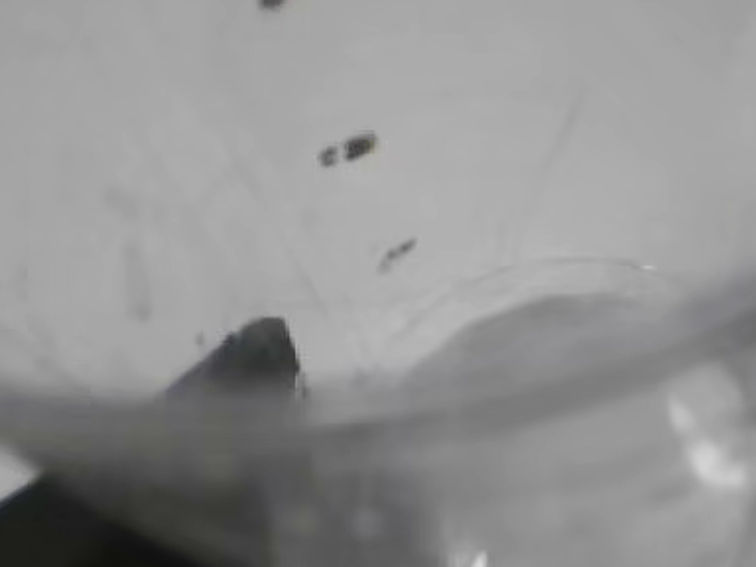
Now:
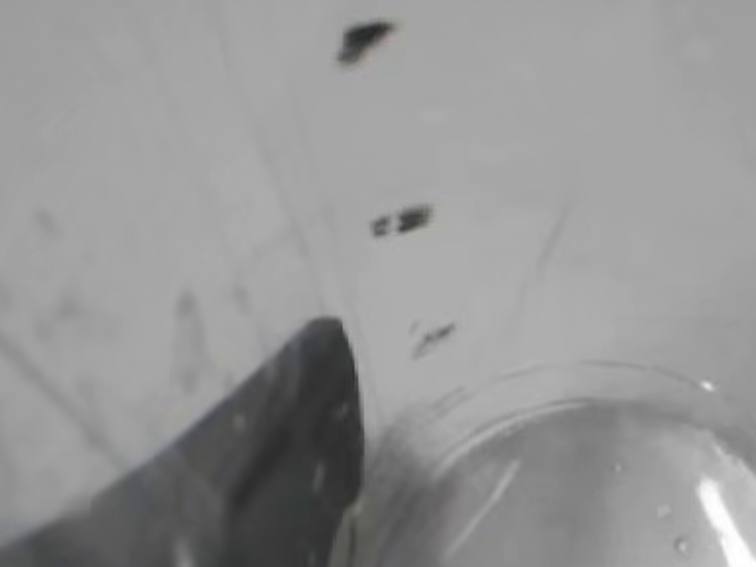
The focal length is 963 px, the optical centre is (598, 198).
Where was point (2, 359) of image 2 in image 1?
[58, 235]
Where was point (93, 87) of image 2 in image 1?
out of view
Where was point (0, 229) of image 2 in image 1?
[48, 122]
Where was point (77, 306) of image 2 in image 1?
[125, 189]
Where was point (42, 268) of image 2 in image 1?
[89, 156]
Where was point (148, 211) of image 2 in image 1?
[185, 106]
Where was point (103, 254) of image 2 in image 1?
[146, 144]
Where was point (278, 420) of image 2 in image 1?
on the gripper
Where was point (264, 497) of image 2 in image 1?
on the gripper
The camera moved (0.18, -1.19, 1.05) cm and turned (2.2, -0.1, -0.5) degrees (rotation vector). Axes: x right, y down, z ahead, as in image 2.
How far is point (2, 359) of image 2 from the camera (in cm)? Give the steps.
In image 1: (58, 235)
Lens distortion: small
Without the rotation = (58, 235) rotated by (-2.2, 0.1, 0.5) degrees = (59, 267)
Disparity in y = 267 - 359 = -92 px
Pixels from centre = 267 - 198 = 69 px
Depth = (focal length · move down - pixels from centre · move ahead) / disparity = (963 · (-1.19) - 69 · 1.05) / (-92) = (-1145.97 - 72.45) / (-92) = -1218.42 / (-92) = 13.2 cm
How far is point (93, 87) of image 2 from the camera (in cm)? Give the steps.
In image 1: out of view, so can't triangulate
Depth by eye ≈ 16.6 cm
